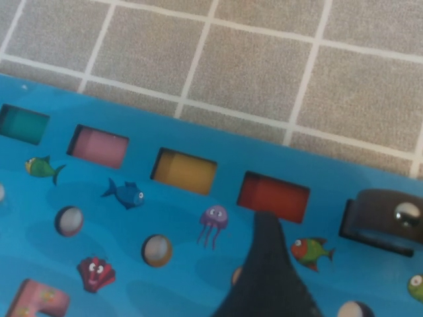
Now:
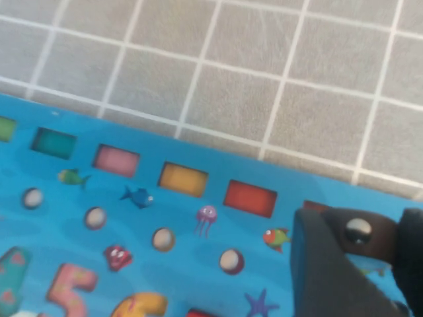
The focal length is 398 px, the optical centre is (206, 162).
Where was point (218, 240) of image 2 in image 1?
[230, 252]
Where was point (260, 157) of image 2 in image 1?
[286, 142]
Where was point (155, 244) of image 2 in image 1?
[146, 256]
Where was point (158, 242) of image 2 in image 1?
[151, 253]
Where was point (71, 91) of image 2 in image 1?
[46, 61]
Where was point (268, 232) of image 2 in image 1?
[298, 242]
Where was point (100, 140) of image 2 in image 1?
[79, 120]
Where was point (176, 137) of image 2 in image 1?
[176, 116]
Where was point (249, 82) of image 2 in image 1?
[271, 45]
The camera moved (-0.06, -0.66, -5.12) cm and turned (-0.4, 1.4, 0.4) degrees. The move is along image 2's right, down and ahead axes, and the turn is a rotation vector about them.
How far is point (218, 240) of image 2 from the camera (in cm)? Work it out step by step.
In image 1: (230, 252)
Lens distortion: small
Corrected for the turn = (230, 252) rotated by (0.4, -1.4, -0.4) degrees = (221, 249)
Shift in y = 249 - 240 = 9 px, too small to triangulate
Depth by eye ~ 20.4 cm
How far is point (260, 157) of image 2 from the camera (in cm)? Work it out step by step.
In image 1: (286, 142)
Lens distortion: small
Corrected for the turn = (286, 142) rotated by (0.4, -1.4, -0.4) degrees = (276, 139)
Shift in y = 139 - 157 = -18 px
Pixels from centre = 139 - 162 = -23 px
Depth = (focal length * move down - pixels from centre * move ahead) / shift = (398 * (-0.66) - (-23) * (-5.12)) / (-18) = (-262.68 - 117.76) / (-18) = -380.44 / (-18) = 21.1 cm
